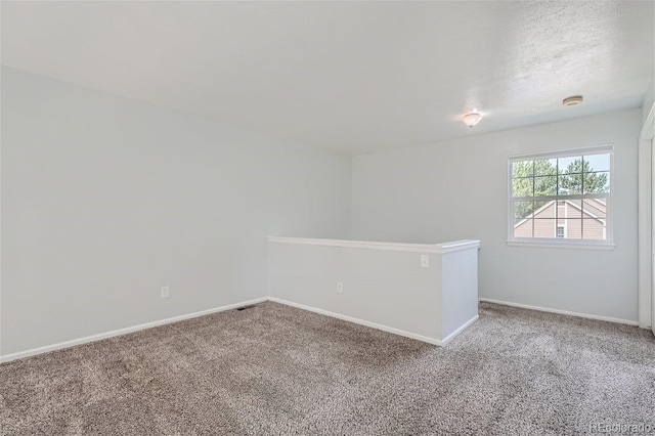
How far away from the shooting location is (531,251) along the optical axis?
160 inches

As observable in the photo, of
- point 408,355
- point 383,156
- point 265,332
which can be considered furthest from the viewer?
point 383,156

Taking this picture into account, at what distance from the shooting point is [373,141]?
16.2ft

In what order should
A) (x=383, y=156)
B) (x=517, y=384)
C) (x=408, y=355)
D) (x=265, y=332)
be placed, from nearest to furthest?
1. (x=517, y=384)
2. (x=408, y=355)
3. (x=265, y=332)
4. (x=383, y=156)

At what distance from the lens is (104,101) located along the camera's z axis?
10.1 feet

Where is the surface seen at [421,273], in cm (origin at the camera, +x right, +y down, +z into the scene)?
(89, 53, 300)

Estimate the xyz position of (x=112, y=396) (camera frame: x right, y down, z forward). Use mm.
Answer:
(-1408, 1167, 2070)

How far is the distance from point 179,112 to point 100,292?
206 cm

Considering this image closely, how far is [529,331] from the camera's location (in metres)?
3.25

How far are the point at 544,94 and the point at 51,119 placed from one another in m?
4.52

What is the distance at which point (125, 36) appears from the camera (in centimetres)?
211

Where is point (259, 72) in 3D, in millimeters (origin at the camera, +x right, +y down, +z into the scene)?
(-563, -1207, 2623)

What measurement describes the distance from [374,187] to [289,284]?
2424 millimetres

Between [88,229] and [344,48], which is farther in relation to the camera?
[88,229]

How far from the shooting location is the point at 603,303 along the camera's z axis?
3.61 metres

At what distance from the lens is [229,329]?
10.9 feet

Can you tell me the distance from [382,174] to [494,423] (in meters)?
4.21

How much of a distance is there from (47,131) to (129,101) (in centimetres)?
76

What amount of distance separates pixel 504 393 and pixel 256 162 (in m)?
3.69

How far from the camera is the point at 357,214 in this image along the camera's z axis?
5.94 meters

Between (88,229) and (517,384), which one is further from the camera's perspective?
(88,229)

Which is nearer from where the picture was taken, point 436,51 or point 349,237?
point 436,51

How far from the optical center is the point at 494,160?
4352 mm
